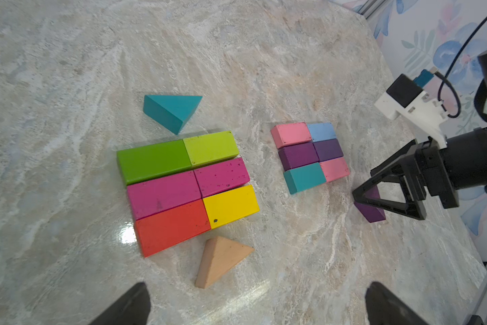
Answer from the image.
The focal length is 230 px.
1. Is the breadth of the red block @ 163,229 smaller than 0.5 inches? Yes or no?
No
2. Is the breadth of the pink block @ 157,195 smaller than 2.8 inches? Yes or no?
Yes
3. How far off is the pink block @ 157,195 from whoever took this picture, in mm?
Somewhere near 205 millimetres.
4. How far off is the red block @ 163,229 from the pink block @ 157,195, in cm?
That's roughly 2.9 centimetres.
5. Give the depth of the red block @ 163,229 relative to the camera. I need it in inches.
Roughly 7.8 inches.
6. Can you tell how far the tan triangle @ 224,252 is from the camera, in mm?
Close to 205 millimetres.
